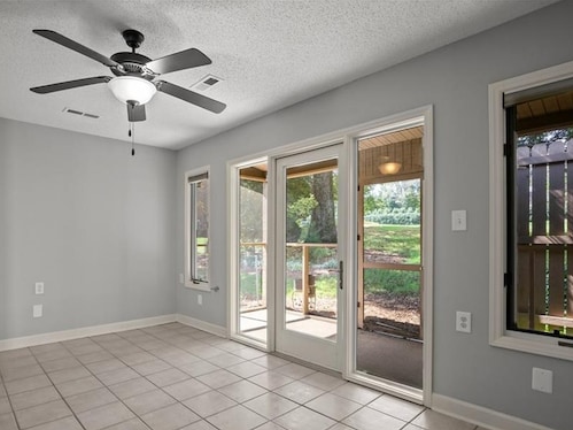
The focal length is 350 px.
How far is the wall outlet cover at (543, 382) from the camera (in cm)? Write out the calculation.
Opposite edges: (542, 368), (542, 392)
Actual span: about 14.5 cm
Apparent span = 392 - 368 = 24 px
Distance from the camera = focal length * actual span / apparent span = 350 * 14.5 / 24 = 211.5 cm
